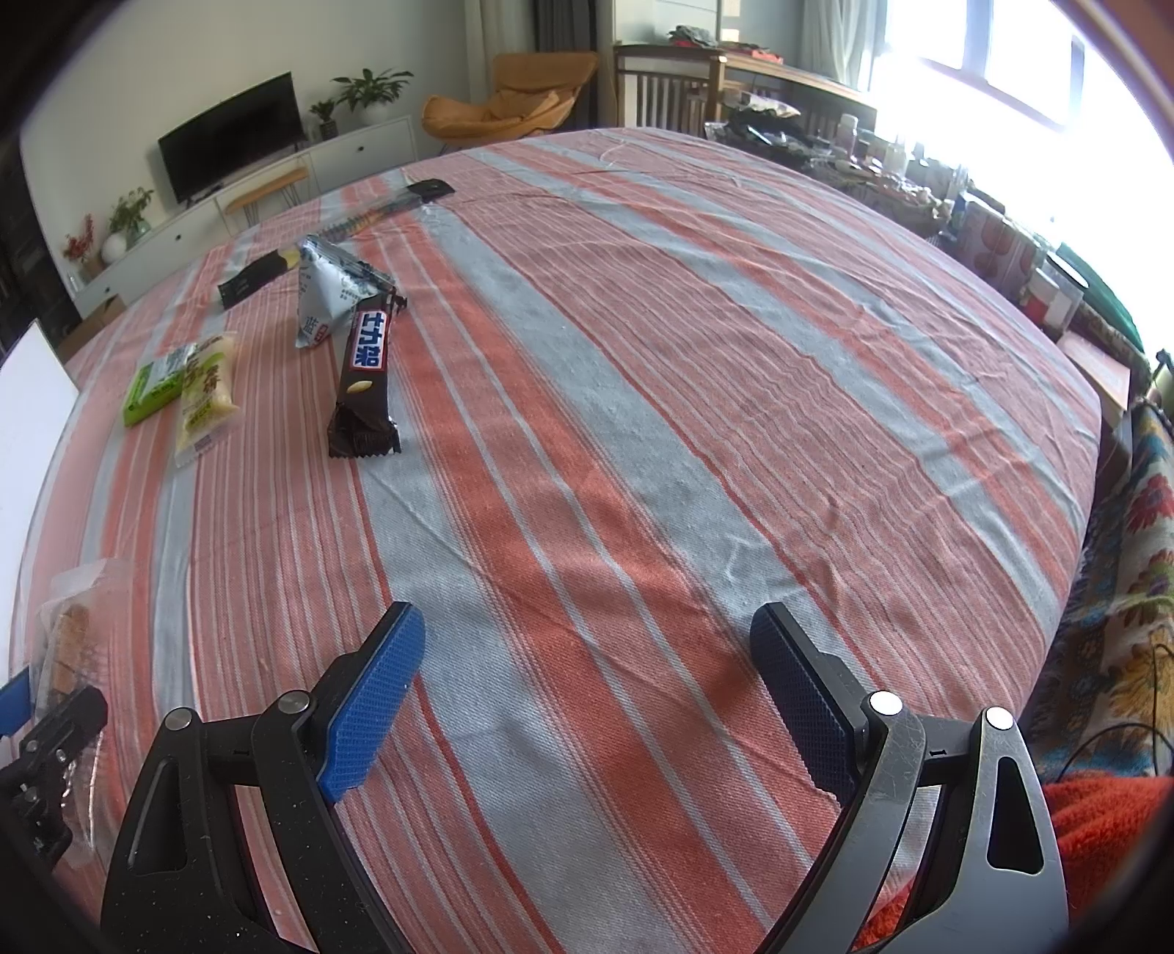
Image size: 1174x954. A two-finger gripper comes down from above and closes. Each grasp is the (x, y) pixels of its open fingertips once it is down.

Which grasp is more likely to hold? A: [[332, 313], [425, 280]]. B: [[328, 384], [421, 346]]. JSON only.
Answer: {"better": "B", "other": "misses"}

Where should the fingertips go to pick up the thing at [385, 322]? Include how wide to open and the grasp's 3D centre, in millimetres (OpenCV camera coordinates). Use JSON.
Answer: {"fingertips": [[334, 375], [420, 351]], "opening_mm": 41, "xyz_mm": [-89, -53, 177]}

